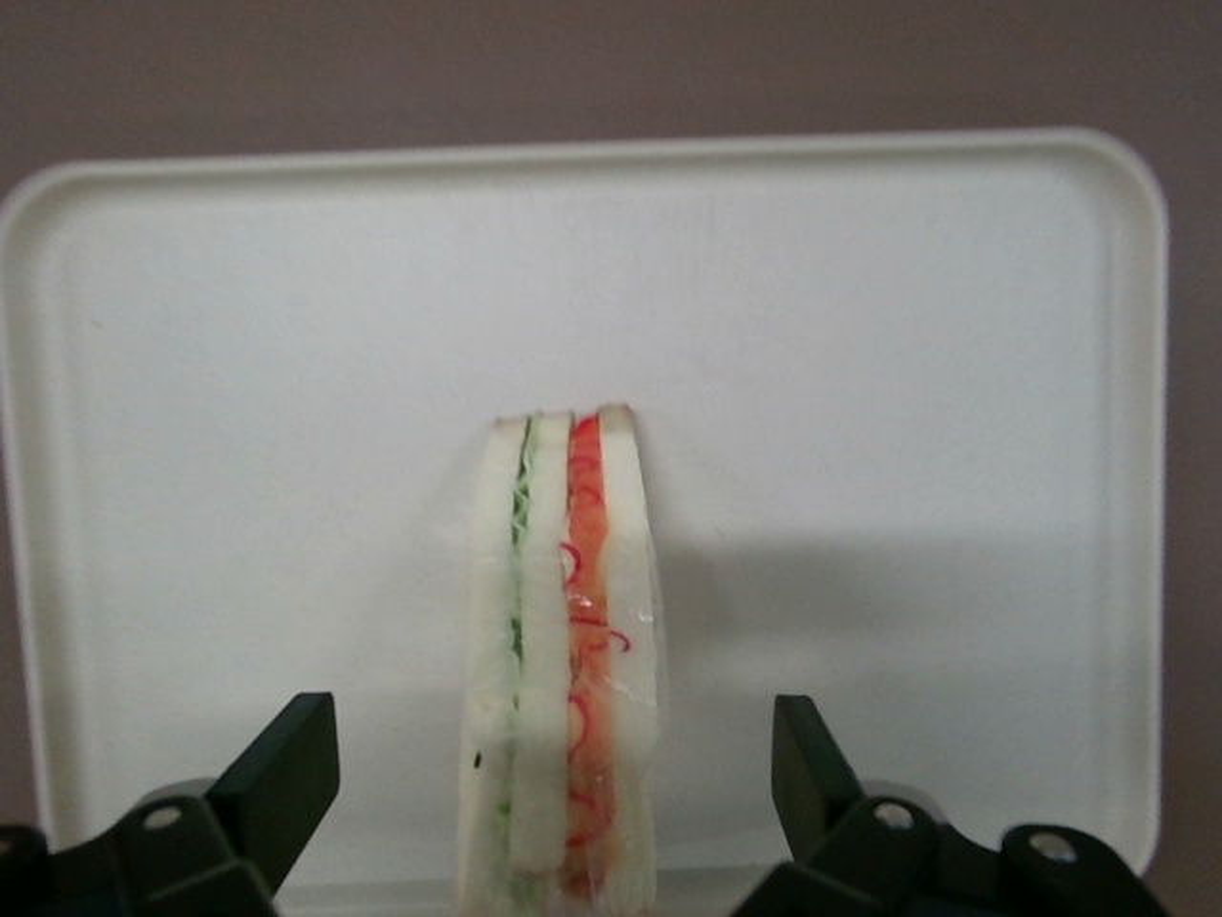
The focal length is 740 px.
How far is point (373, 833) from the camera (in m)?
0.256
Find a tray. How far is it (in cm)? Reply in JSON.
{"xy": [881, 344], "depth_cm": 24.7}
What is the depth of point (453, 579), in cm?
25.1
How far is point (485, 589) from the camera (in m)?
0.188
